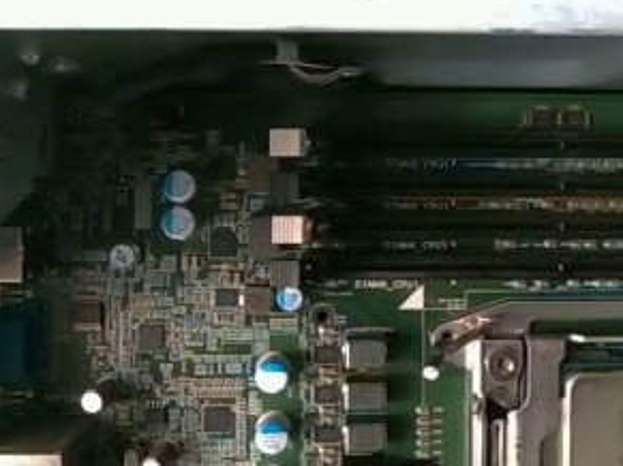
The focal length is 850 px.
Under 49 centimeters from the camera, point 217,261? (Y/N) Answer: Y
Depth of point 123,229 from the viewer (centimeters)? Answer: 21 centimeters
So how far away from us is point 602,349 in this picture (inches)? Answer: 8 inches
